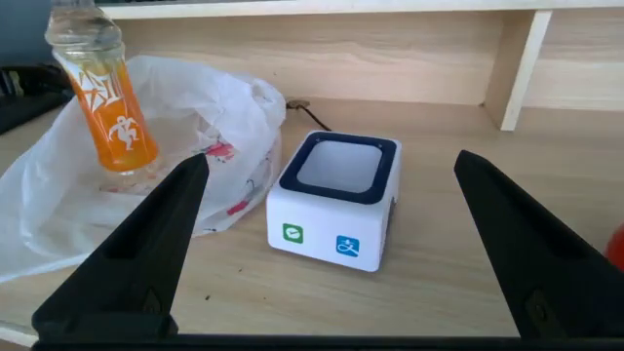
Give me the depth of the scanner located at (336, 200). Report lengths in cm. about 25.6 centimeters
Give me the depth of the point at (79, 177). Report lengths in cm. about 38.6 centimeters
Give me the depth of the point at (424, 237). Report lengths in cm. about 30.6 centimeters
